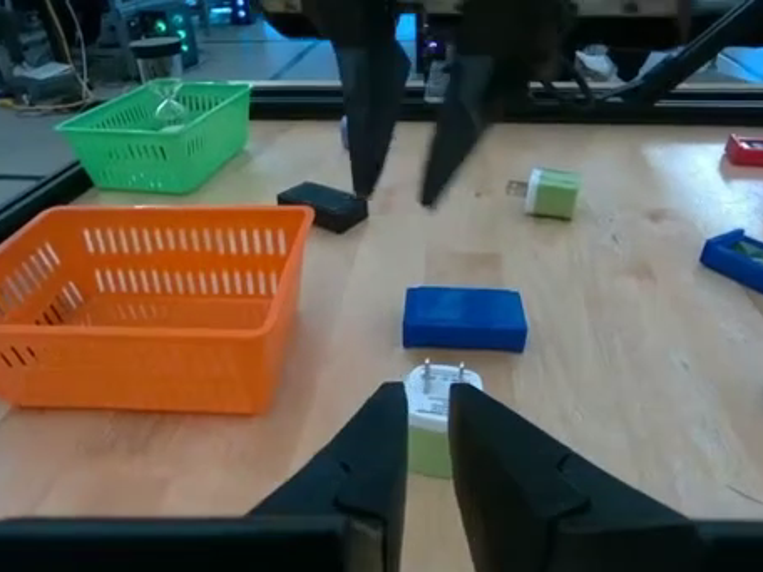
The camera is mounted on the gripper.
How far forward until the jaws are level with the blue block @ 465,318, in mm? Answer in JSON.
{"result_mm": 161}
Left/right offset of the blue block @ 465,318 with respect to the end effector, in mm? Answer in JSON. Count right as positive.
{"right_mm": 36}
